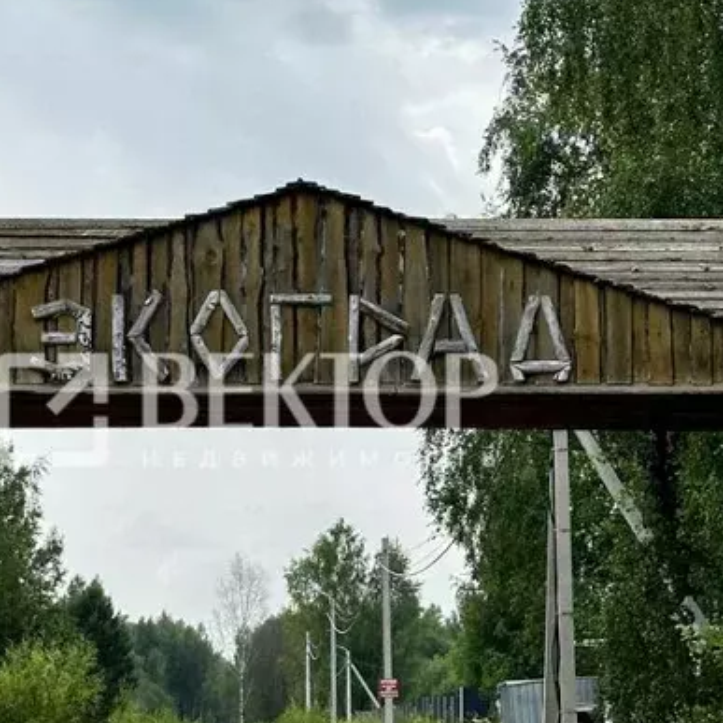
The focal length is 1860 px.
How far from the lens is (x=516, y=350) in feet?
38.0

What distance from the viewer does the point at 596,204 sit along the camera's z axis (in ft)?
71.1

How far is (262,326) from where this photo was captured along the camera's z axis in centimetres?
1152

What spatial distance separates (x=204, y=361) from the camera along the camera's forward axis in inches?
448

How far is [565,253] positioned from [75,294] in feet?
11.8

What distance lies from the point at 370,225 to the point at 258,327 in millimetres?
975

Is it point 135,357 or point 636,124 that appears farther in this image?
point 636,124

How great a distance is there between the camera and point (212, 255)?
38.1ft

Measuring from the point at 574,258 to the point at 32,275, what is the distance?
12.5 ft

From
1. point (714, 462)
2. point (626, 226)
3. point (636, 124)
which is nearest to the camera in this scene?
point (626, 226)

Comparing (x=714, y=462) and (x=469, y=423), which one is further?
(x=714, y=462)

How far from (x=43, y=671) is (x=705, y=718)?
14.8 meters

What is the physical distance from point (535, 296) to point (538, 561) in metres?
16.1

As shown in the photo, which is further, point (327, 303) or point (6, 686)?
point (6, 686)

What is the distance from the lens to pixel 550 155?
82.9 ft

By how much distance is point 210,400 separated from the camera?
37.8 ft

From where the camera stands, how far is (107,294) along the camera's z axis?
11.5m

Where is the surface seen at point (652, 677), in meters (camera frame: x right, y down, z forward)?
(1.99, 2.17, 12.85)

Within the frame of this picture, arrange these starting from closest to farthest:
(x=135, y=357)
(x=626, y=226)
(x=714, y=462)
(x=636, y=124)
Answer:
(x=135, y=357) < (x=626, y=226) < (x=714, y=462) < (x=636, y=124)

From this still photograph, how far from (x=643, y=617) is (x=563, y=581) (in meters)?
8.49

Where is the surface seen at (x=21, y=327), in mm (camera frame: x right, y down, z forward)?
(-2091, -208, 11355)

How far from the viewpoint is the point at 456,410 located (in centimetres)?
1183

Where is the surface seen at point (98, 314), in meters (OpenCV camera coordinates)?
(-1.63, -0.29, 11.42)
